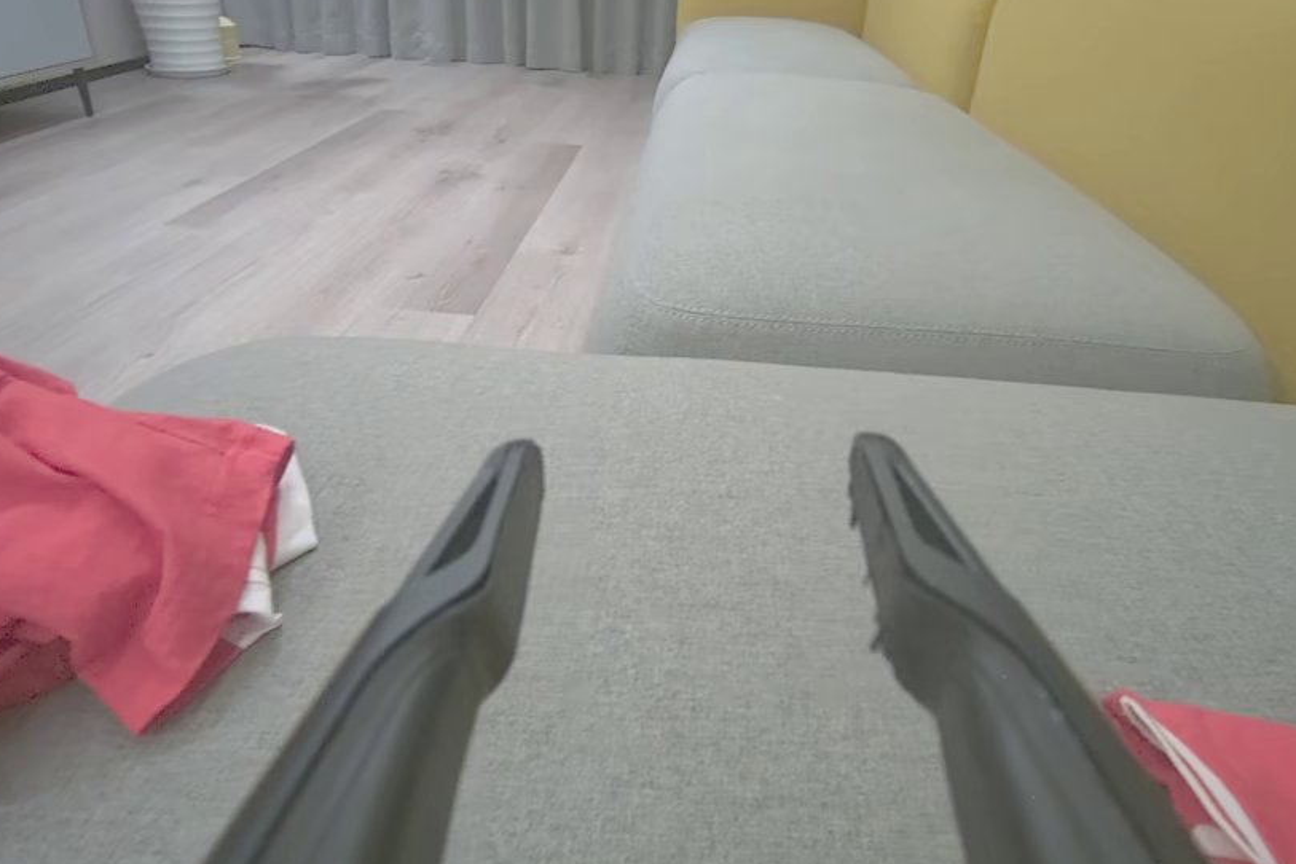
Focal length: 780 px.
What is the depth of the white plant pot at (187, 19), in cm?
276.0
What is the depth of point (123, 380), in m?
1.07
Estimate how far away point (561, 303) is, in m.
1.40
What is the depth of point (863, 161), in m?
0.89
